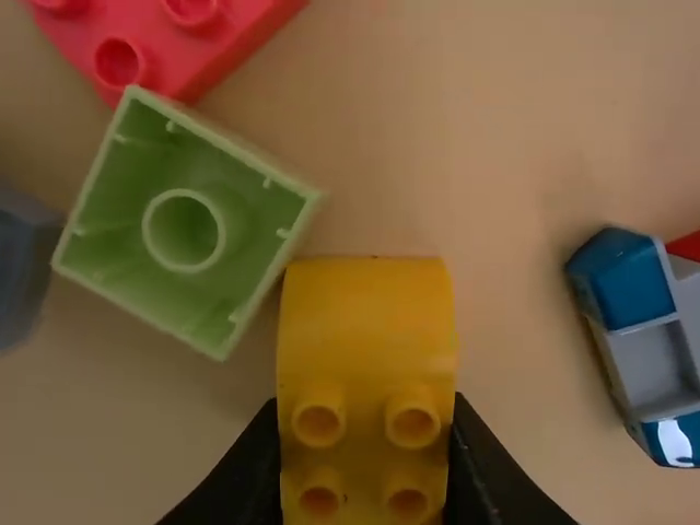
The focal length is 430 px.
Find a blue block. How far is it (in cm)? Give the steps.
Location: (616, 276)
Edge pixels: (601, 230), (632, 325)
Apparent size = √((632 − 601)² + (325 − 230)²) = 100 px
Actual size ≈ 1.9 cm
Distance from the camera = focal length × actual size ÷ apparent size = 430 × 1.9 ÷ 100 = 8.2 cm
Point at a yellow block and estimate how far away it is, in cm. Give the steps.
Location: (368, 349)
Edge pixels: (278, 391), (454, 391)
Apparent size = 454 − 278 = 176 px
Actual size ≈ 3.0 cm
Distance from the camera = focal length × actual size ÷ apparent size = 430 × 3.0 ÷ 176 = 7.3 cm
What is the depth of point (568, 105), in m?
0.08
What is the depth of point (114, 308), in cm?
9.7
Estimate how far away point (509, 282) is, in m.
0.09
